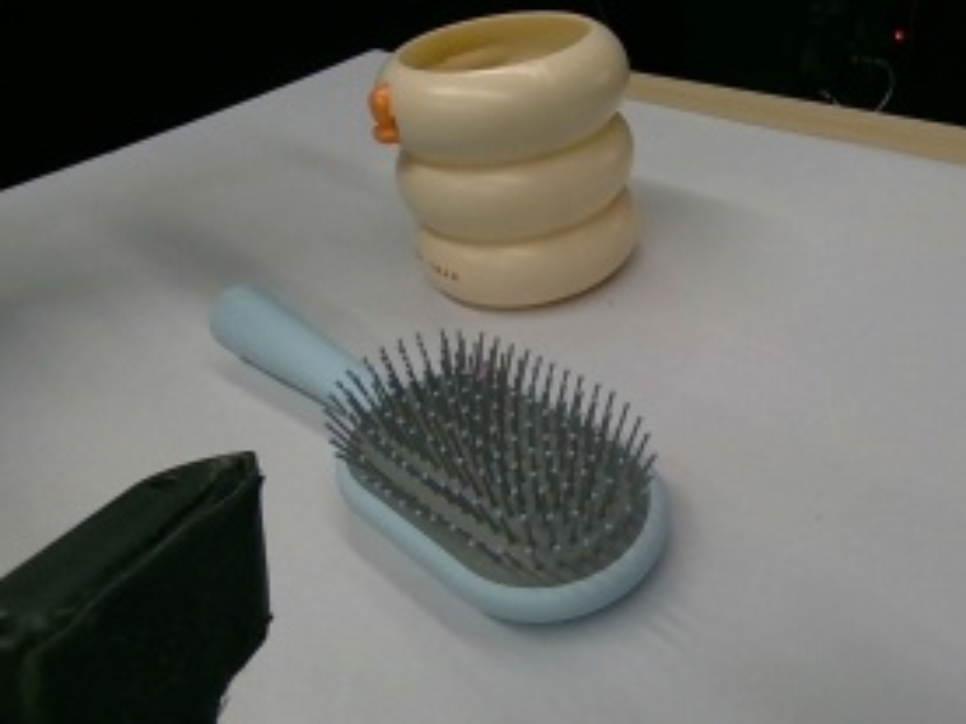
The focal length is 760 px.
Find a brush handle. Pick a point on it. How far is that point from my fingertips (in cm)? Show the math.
Where the fingertips would meet: pixel (619, 464), depth ≈ 11.2 cm
Brush handle: pixel (257, 327), depth ≈ 30.2 cm
Ahead = object depth - fingertip depth = 30.2 - 11.2 = 19.0 cm
Right of the fingertips ≈ -12.9 cm
Down from the fingertips ≈ -4.3 cm
Straight-line distance = √(ahead² + right² + down²) = √(19.0² + (-12.9)² + (-4.3)²) = 23.4 cm
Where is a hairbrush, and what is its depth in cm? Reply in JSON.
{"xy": [495, 459], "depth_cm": 21.7}
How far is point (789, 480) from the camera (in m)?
0.24
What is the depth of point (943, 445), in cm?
24.0
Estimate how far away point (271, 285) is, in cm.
37.9
